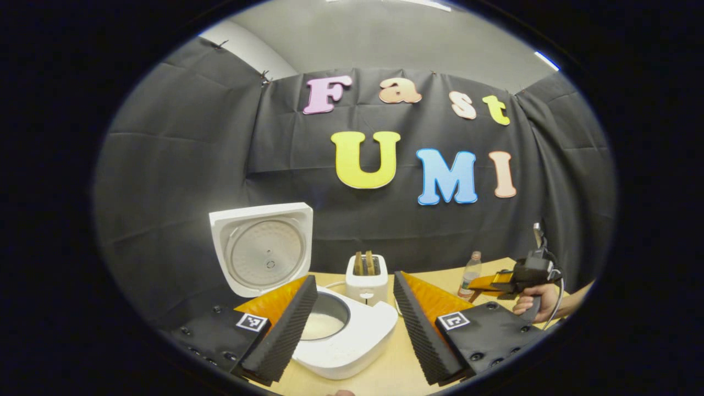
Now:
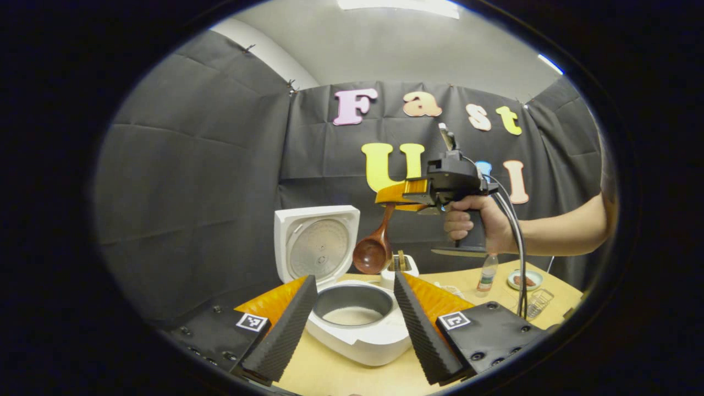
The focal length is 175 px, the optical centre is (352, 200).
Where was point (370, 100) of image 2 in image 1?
[344, 87]
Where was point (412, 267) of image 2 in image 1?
[381, 269]
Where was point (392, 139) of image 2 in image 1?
[366, 127]
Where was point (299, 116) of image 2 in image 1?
[269, 107]
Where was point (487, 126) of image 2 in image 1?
[472, 115]
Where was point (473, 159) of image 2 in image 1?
[455, 149]
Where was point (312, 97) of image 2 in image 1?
[283, 86]
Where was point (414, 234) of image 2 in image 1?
[388, 230]
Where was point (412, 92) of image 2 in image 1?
[390, 78]
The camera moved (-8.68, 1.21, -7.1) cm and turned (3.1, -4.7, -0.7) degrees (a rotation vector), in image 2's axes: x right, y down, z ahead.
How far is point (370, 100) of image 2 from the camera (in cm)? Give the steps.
In image 1: (344, 87)
Lens distortion: too large to triangulate
Depth by eye ~ 93.7 cm
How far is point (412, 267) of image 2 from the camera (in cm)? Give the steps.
In image 1: (381, 269)
Lens distortion: too large to triangulate
Depth by eye ~ 59.3 cm
